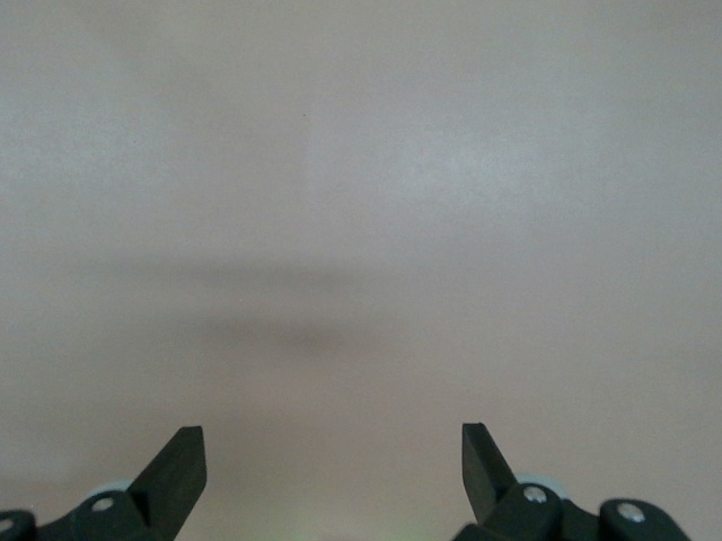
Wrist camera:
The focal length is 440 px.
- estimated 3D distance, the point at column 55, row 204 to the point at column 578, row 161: 731 mm
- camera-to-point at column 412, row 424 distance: 645 mm
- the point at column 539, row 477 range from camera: 648 mm
